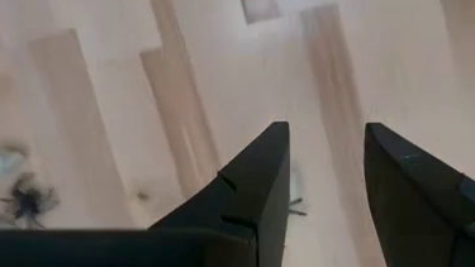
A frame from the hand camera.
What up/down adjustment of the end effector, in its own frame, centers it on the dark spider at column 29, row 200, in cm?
8.7 down

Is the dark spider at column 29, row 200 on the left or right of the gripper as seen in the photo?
left

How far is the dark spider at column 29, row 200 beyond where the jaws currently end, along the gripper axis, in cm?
8.9

